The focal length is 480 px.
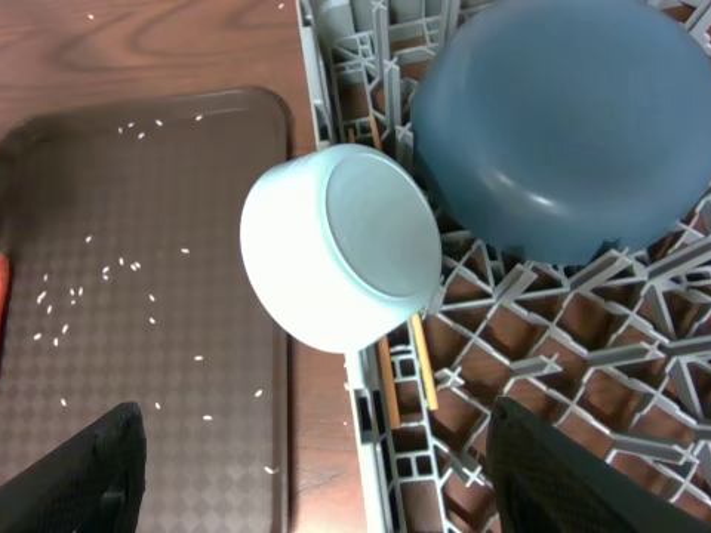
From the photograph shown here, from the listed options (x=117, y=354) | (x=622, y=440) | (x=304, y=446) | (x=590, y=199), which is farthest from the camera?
(x=117, y=354)

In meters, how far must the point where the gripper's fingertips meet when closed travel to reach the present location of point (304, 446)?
0.28

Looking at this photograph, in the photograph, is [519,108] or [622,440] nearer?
[519,108]

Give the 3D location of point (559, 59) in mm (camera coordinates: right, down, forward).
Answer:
(124, -127, 304)

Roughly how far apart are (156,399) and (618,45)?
409mm

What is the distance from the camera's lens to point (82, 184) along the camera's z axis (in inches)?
17.18

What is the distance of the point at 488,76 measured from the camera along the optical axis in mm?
303

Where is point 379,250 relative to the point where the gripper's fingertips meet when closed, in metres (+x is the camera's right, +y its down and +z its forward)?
(0.020, -0.042, 0.149)

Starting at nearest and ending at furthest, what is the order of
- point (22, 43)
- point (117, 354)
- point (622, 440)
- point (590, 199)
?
point (590, 199) → point (622, 440) → point (117, 354) → point (22, 43)

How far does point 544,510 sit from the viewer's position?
0.08 metres

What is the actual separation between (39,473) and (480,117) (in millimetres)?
288

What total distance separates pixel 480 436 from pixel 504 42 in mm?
264

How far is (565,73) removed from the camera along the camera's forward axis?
302 millimetres

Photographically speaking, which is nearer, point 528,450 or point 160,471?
point 528,450

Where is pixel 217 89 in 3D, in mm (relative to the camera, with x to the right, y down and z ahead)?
(-134, -171, 453)

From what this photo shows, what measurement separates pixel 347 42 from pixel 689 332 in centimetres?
34.8

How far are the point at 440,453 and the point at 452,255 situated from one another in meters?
0.14

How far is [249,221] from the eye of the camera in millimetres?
248

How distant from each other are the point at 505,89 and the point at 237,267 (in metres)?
0.24

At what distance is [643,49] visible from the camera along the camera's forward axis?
0.31 meters

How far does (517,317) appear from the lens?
364 millimetres

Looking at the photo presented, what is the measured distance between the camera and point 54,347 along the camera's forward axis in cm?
39.5

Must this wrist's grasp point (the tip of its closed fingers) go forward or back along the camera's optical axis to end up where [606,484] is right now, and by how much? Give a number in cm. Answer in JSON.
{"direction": "back", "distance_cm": 2.7}

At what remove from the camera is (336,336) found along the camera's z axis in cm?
24.9

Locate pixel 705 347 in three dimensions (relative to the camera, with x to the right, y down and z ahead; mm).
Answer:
(224, 52, 327)

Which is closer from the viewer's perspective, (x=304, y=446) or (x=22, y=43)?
(x=304, y=446)

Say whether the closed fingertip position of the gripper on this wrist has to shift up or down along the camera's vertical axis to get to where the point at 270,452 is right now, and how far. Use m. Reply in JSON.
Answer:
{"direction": "down", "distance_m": 0.106}
